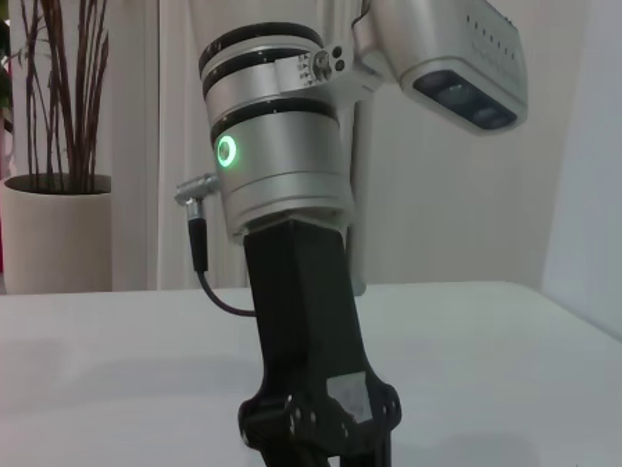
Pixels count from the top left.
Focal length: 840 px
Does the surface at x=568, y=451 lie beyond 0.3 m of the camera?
Yes
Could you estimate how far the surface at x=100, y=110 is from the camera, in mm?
~2123 mm
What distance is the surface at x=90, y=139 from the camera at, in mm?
~2135 mm
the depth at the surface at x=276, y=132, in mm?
~329 mm
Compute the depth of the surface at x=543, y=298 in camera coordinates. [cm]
~79.7 cm
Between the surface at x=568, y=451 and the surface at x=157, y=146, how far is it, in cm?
~142.7 cm
